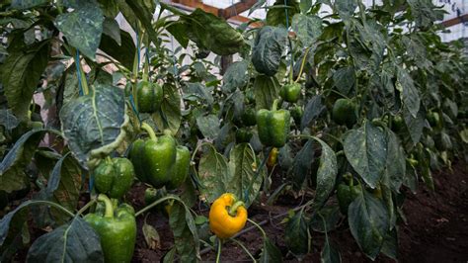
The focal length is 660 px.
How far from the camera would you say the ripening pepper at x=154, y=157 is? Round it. Approx. 39 inches.
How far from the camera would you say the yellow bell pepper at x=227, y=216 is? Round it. Approx. 48 inches.
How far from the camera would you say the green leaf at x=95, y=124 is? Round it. Approx. 33 inches.
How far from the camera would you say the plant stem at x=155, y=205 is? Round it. Approx. 43 inches.
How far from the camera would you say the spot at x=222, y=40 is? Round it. Approx. 44 inches.
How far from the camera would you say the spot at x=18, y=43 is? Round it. Approx. 41 inches.
